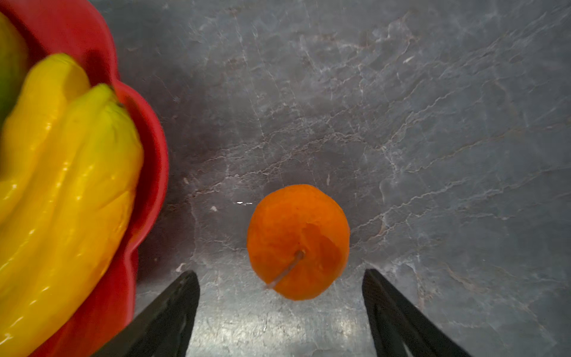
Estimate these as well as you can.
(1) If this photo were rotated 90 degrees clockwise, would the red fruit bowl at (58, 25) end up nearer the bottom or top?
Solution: top
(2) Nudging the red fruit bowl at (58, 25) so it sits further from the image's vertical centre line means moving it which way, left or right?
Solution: left
